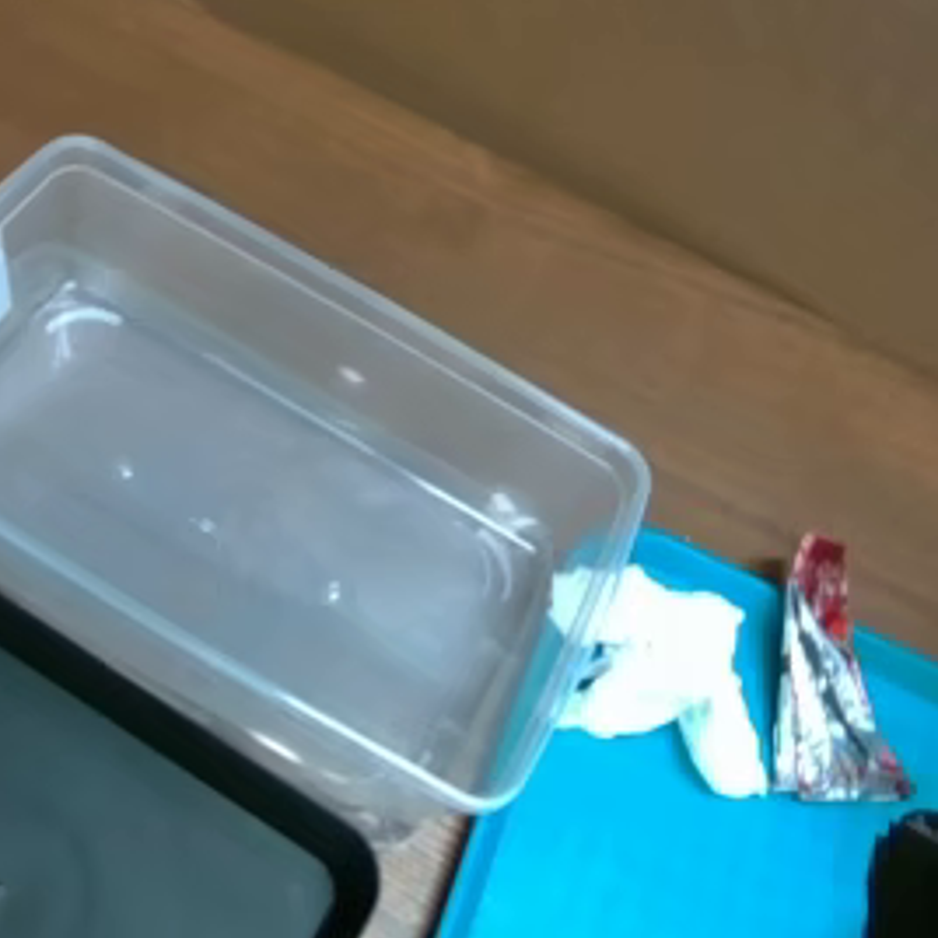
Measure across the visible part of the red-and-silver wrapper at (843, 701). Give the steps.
Actual size ≈ 12.6 cm
Opposite edges: (843, 544), (843, 799)
Size in pixels = 799 − 544 = 255 px
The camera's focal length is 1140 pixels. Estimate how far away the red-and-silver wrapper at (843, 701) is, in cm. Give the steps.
Distance = focal length × actual size / size in pixels = 1140 × 12.6 / 255 = 56.3 cm
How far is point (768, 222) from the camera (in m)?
0.680
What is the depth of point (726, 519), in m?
0.630
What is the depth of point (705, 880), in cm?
52.8
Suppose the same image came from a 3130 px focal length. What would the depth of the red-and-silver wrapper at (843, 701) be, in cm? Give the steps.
Distance = focal length × actual size / size in pixels = 3130 × 12.6 / 255 = 154.7 cm
